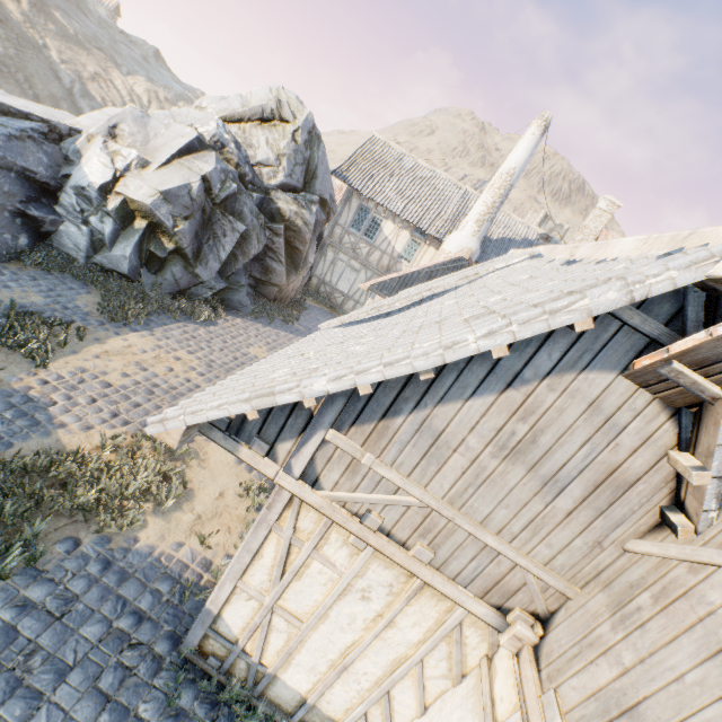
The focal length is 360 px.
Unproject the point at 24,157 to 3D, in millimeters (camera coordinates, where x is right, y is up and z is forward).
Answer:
(-8228, 4975, 8820)

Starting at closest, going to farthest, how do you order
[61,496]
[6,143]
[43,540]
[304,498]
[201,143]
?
1. [304,498]
2. [43,540]
3. [61,496]
4. [6,143]
5. [201,143]

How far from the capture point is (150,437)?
20.7ft

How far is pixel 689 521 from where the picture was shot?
223 cm

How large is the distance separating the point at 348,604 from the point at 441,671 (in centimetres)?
109

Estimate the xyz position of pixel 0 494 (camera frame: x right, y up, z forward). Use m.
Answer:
(-4.53, -1.68, 4.54)

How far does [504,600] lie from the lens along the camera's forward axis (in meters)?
2.87

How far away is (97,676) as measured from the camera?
3.71 metres

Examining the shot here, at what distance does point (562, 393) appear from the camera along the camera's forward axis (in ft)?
7.73

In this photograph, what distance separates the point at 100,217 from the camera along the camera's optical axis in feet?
33.1

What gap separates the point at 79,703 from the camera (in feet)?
11.5

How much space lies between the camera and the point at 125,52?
2272 inches

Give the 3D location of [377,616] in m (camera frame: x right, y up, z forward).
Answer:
(0.16, -2.44, 3.45)

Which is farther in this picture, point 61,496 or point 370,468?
point 61,496

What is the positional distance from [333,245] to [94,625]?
695 inches

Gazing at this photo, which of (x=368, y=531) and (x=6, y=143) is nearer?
(x=368, y=531)

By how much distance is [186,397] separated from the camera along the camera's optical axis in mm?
7891

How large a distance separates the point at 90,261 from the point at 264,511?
33.7 ft

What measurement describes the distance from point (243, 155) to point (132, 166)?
3883 millimetres

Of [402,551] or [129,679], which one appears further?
[129,679]

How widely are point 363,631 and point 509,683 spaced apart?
4.36 ft

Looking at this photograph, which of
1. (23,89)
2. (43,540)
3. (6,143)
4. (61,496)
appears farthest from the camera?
(23,89)

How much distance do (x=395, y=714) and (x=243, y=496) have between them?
385 cm
